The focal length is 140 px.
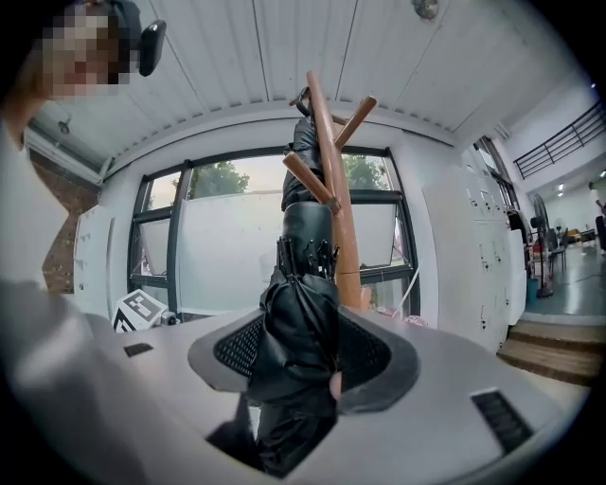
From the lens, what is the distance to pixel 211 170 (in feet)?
4.955

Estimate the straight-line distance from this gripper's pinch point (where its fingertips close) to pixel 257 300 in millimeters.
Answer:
1360

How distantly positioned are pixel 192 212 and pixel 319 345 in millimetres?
1875

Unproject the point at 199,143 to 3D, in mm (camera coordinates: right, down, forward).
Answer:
(-1202, -1101, 1256)

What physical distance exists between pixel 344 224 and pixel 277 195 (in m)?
1.382

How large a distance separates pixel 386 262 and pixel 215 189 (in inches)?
86.17

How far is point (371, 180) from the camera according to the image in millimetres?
1568

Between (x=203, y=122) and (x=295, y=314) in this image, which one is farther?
(x=203, y=122)

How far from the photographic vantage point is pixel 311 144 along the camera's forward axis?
0.746 ft

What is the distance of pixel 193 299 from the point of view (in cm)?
124.2

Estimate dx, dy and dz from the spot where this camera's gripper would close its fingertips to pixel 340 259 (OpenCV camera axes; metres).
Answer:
(0.052, -0.028, 0.063)

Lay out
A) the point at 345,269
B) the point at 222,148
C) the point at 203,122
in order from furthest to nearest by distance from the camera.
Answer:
the point at 222,148 → the point at 203,122 → the point at 345,269

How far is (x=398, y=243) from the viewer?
147.8 centimetres

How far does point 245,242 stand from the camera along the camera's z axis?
1355 millimetres

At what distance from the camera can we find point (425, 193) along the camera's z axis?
42.40 inches

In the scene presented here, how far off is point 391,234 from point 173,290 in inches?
99.60

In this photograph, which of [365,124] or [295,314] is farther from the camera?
[365,124]

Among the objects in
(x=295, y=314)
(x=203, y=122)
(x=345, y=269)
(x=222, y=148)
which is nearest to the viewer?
(x=295, y=314)

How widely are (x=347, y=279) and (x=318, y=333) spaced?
8.7 centimetres

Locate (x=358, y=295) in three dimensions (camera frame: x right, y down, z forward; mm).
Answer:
(68, 70, 165)

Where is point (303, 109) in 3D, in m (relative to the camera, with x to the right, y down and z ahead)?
(0.000, -0.279, 0.247)

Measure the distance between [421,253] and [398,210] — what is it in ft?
1.752

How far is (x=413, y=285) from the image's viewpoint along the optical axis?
1265mm

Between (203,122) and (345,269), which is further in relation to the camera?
(203,122)

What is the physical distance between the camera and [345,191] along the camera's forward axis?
0.604 ft

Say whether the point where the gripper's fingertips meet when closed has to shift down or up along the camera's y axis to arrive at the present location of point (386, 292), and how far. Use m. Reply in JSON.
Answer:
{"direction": "down", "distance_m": 0.571}

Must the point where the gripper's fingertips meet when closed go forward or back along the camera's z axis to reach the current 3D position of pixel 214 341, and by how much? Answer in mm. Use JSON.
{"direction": "back", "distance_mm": 51}
